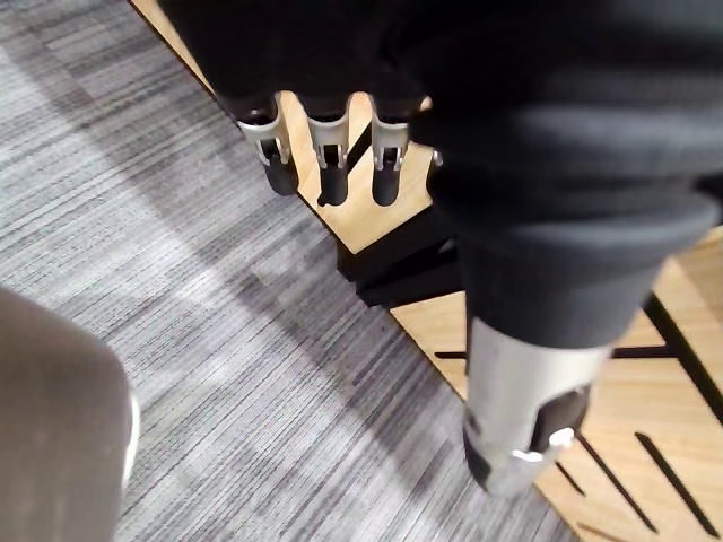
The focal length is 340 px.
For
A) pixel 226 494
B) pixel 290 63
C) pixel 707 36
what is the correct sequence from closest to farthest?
1. pixel 707 36
2. pixel 290 63
3. pixel 226 494

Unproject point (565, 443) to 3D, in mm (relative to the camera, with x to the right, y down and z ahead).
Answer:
(45, 37, 79)

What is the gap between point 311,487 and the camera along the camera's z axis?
24.14 inches

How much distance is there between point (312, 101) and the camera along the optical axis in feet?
0.385

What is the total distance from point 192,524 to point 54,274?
1.542 ft

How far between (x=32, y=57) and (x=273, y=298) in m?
0.678

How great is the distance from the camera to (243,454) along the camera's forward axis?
594 mm

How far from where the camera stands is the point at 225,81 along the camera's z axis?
0.083 m

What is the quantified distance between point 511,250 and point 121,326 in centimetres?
69.9

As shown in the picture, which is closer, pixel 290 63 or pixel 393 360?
pixel 290 63

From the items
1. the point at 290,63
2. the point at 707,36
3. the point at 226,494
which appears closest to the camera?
the point at 707,36

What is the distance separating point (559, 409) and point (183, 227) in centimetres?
73.3

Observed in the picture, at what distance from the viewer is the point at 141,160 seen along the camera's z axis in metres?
0.679

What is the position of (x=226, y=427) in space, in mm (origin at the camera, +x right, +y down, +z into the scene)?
(-252, 255, 598)

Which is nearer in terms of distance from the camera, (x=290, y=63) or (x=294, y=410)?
(x=290, y=63)

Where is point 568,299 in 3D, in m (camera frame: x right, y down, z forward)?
(0.035, 0.003, 0.061)

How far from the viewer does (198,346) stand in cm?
61.8

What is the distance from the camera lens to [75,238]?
23.64 inches

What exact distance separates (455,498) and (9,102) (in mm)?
1153

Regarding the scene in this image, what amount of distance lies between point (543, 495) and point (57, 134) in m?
1.244

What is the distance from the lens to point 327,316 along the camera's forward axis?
713 mm

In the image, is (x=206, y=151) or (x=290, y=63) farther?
(x=206, y=151)

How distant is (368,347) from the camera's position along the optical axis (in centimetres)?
72.3
